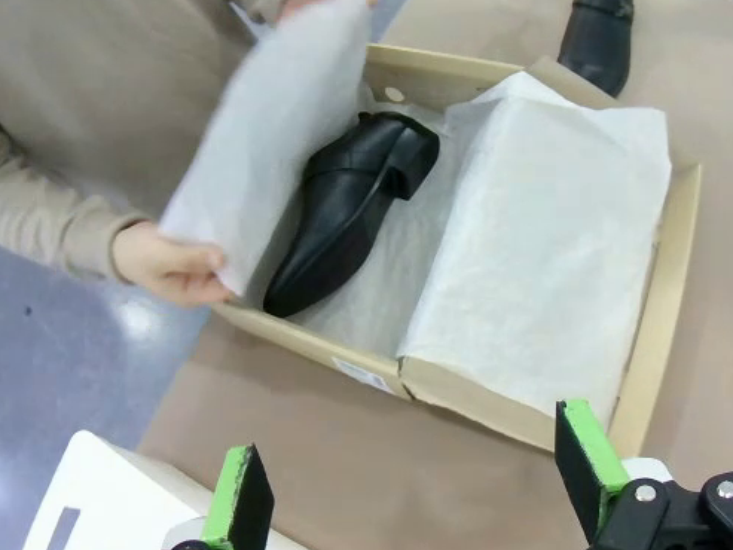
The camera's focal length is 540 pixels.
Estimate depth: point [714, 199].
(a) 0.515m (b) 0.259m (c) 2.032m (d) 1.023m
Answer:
a
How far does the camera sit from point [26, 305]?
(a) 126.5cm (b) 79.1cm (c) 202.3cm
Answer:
c
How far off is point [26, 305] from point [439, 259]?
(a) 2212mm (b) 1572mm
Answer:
a
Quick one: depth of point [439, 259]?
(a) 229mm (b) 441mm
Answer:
b
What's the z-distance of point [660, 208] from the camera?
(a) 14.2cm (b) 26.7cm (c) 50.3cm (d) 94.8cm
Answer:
c
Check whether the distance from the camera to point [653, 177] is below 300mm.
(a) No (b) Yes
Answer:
a
